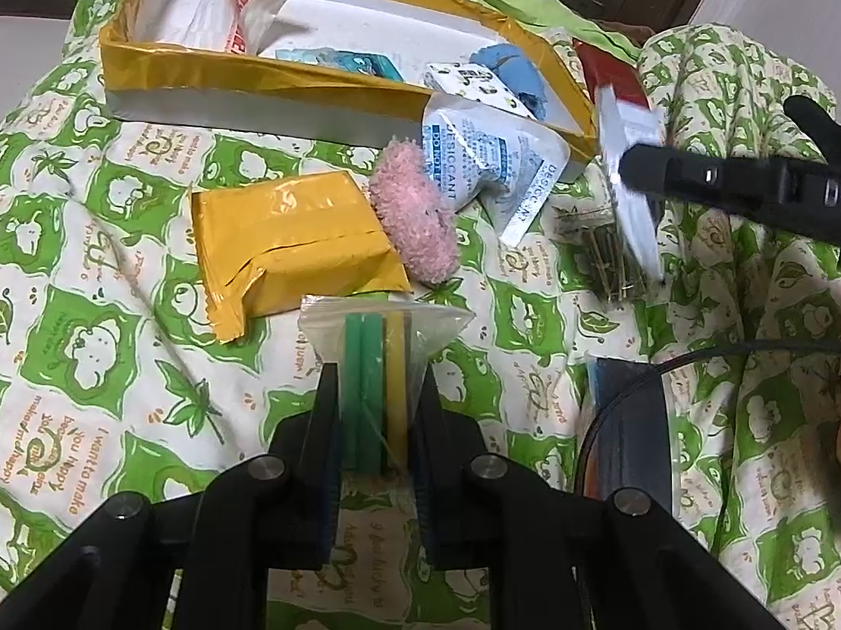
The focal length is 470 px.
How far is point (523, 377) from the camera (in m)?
0.192
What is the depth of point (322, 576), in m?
0.118
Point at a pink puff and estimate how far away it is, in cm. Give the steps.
Location: (415, 214)
Endpoints: (383, 149), (445, 278)
Apparent size = √((445 − 383)² + (278 − 149)²) = 143 px
Real size ≈ 5.8 cm
Depth = focal length × real size / apparent size = 470 × 5.8 / 143 = 19.1 cm
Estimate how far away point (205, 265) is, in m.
0.163
